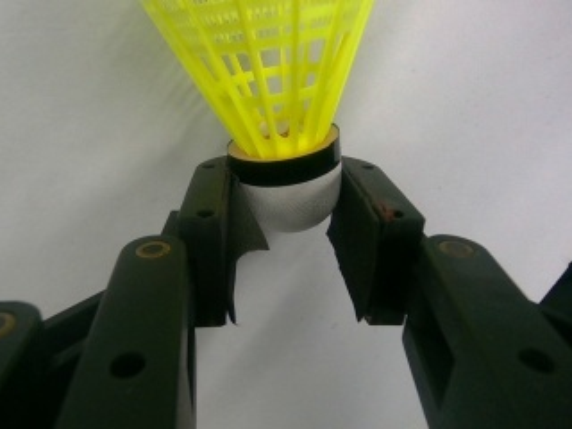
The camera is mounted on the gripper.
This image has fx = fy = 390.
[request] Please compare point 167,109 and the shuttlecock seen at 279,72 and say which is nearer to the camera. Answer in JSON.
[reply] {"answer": "shuttlecock seen at 279,72"}
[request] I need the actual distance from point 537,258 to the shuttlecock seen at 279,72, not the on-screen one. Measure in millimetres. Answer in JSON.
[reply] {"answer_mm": 135}
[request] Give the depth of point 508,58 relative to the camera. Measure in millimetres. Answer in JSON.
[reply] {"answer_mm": 135}
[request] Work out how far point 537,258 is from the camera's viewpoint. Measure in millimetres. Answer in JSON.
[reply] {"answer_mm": 157}
